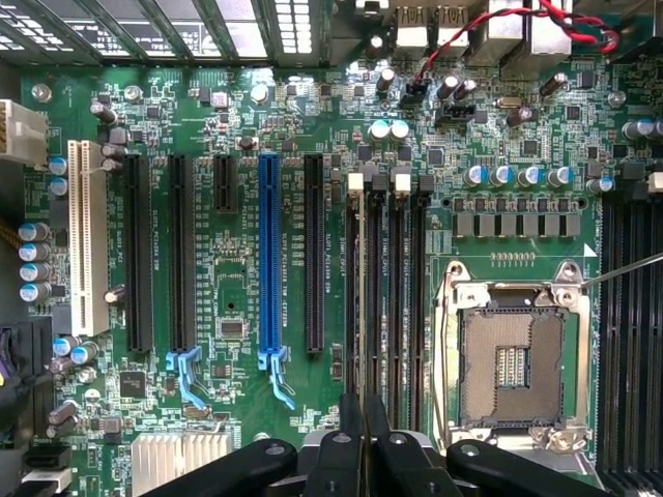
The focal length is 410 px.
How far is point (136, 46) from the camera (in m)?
0.17
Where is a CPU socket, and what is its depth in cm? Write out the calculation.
Pixel: (514, 357)
Opposite edges: (433, 358), (589, 357)
Span in the image = √((589 − 433)² + (358 − 357)²) = 156 px
Real span ≈ 7.8 cm
Distance = focal length × real span ÷ span in the image = 410 × 7.8 ÷ 156 = 20.5 cm
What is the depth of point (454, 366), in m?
0.20
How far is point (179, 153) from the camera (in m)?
0.19
